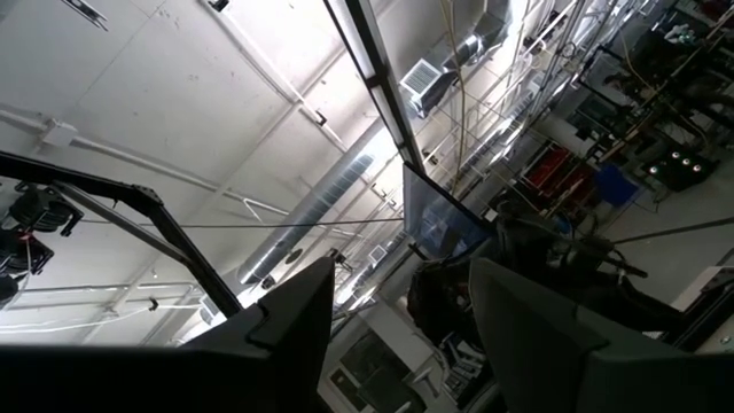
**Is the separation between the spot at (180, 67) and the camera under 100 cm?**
nope

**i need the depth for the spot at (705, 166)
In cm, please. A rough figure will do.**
412 cm

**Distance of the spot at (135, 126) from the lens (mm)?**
2312 mm

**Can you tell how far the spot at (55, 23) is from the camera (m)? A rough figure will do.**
1.68 m

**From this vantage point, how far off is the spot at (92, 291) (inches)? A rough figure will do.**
116 in

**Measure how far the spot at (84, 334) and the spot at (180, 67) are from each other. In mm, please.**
2508 mm

